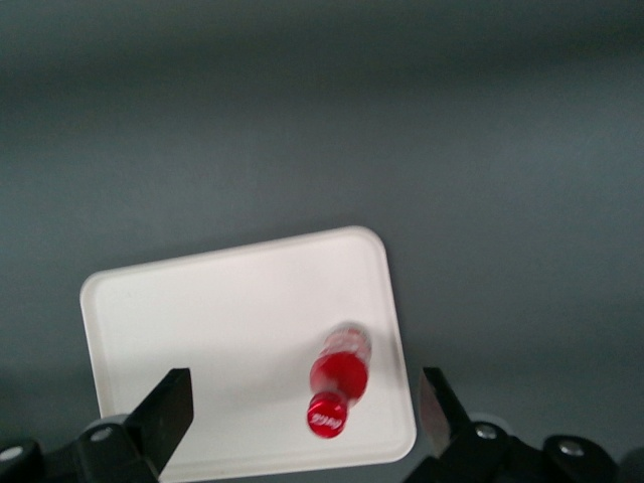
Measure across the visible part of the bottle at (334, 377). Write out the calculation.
Actual size ≈ 4.8 cm
Endpoints: (312, 367), (363, 392)
Size in the image = √((363 − 312)² + (392 − 367)²) = 57 px
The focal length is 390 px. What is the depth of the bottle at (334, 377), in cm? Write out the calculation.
Distance = focal length × actual size ÷ size in the image = 390 × 4.8 ÷ 57 = 32.8 cm
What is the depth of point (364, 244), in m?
0.436
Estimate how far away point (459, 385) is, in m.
0.431
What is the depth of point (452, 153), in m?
0.427
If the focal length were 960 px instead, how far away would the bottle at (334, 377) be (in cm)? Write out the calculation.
Distance = focal length × actual size ÷ size in the image = 960 × 4.8 ÷ 57 = 80.8 cm
